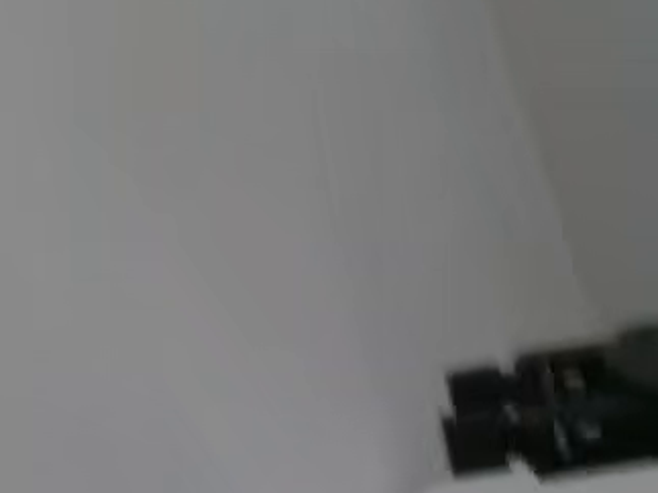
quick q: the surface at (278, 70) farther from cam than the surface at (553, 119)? No.
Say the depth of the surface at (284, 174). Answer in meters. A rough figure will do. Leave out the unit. 0.72
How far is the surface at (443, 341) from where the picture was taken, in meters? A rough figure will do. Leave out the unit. 0.87
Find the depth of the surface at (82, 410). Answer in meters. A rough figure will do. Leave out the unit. 0.53
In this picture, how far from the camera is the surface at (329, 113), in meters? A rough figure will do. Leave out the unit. 0.78
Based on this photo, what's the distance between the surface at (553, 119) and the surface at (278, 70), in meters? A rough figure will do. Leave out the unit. 0.39
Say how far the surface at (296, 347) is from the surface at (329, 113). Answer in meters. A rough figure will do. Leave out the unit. 0.16
